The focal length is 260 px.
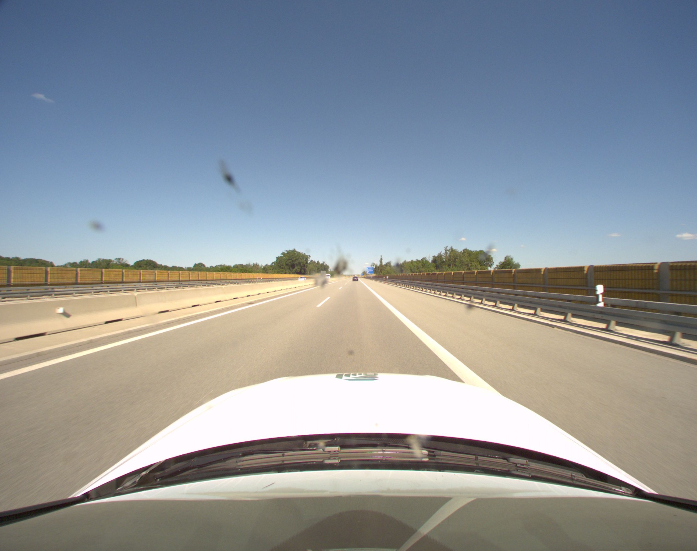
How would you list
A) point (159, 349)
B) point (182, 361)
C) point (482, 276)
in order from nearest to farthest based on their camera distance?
point (182, 361) → point (159, 349) → point (482, 276)

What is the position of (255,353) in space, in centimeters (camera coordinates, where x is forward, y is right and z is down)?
(524, -197, 157)

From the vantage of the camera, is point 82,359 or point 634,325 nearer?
point 82,359

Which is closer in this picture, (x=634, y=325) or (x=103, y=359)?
(x=103, y=359)

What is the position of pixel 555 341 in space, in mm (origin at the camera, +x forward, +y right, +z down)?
(5809, 4514, 1485)

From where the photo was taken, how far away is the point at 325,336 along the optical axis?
6.53 metres

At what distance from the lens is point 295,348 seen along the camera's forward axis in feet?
18.2

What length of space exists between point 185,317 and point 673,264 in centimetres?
1446

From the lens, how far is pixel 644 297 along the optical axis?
6.95 metres

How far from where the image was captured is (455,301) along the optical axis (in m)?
14.8

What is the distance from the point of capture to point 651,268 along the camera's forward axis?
681 cm

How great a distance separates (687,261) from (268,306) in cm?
1456

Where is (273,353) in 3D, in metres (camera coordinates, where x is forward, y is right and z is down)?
(5.25, -1.60, 1.57)

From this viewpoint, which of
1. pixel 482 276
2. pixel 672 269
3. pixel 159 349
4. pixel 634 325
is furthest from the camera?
pixel 482 276

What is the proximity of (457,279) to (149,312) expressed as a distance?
18.5 metres

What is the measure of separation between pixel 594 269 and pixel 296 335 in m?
9.54

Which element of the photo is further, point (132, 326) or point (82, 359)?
point (132, 326)

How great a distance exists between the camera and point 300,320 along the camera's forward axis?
9114mm

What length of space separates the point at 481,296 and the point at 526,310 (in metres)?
2.69

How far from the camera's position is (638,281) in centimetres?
709

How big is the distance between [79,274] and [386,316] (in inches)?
1022

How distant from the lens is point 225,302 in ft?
45.6

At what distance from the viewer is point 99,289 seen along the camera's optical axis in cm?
2118
